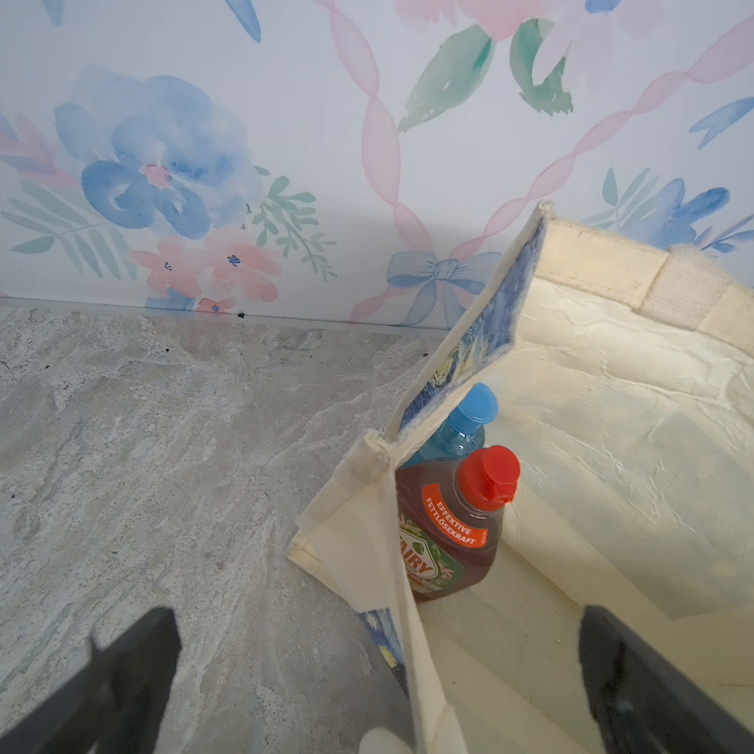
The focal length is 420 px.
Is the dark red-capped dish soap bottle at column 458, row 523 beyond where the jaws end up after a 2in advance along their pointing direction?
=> Yes.
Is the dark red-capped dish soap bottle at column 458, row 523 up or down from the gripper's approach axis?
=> Down.
